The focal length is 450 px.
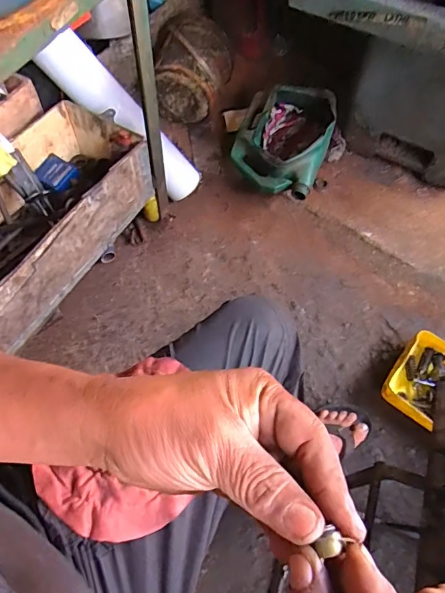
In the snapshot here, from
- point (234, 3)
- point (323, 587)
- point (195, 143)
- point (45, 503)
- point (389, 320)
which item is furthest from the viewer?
point (234, 3)

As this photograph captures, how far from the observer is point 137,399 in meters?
0.217

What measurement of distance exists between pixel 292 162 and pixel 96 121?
44.3cm

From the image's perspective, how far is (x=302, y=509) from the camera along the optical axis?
0.186 meters

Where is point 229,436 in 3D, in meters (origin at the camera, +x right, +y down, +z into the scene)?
(0.003, 0.064, 0.206)

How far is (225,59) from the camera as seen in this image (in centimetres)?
120.4

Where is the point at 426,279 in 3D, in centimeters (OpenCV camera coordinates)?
(48.4, -4.0, 104.6)

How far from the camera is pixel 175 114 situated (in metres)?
1.217

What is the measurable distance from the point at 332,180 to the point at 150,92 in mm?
537

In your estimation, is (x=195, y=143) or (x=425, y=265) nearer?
(x=425, y=265)

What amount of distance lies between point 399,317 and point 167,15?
3.437ft

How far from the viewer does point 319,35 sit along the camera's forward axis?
4.425 ft

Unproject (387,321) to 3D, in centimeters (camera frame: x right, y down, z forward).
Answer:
(38.1, 5.8, 102.5)

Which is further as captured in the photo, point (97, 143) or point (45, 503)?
point (97, 143)

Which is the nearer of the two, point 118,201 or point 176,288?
point 118,201

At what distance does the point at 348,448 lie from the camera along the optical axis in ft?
2.738

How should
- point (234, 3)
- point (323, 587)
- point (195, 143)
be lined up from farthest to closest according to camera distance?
point (234, 3), point (195, 143), point (323, 587)

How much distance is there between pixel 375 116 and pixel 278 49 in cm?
50.2

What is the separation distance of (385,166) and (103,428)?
1154 mm

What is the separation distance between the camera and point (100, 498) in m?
0.403

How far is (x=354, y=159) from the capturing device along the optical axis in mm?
1190

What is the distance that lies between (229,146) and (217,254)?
0.985 ft

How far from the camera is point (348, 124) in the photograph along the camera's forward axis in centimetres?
120.0
